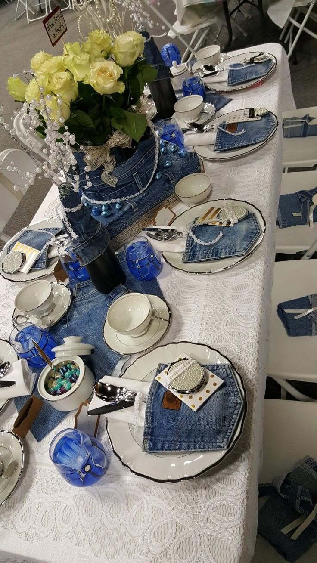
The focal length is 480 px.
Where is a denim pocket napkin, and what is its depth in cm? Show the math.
Pixel: (192, 422)
Edge pixels: (144, 436), (241, 400)
Apparent span = √((241 − 144)² + (436 − 400)²) = 103 px
True span ≈ 18.1 cm
Distance = focal length × true span ÷ apparent span = 480 × 18.1 ÷ 103 = 84.3 cm
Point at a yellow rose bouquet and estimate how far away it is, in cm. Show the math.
Pixel: (89, 88)
Edge pixels: (16, 100), (155, 75)
Apparent span = √((155 − 16)² + (100 − 75)²) = 141 px
True span ≈ 31.3 cm
Distance = focal length × true span ÷ apparent span = 480 × 31.3 ÷ 141 = 106.6 cm
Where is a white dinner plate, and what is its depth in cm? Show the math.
Pixel: (135, 440)
Edge pixels: (152, 480), (191, 343)
Apparent span = √((191 − 152)² + (480 − 343)²) = 142 px
True span ≈ 25.0 cm
Distance = focal length × true span ÷ apparent span = 480 × 25.0 ÷ 142 = 84.5 cm
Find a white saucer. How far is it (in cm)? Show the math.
Pixel: (145, 338)
Edge pixels: (112, 349), (170, 312)
Apparent span = √((170 − 112)² + (349 − 312)²) = 69 px
True span ≈ 14.5 cm
Distance = focal length × true span ÷ apparent span = 480 × 14.5 ÷ 69 = 100.9 cm
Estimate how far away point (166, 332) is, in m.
0.99
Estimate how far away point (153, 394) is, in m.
0.87
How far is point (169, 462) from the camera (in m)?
0.81
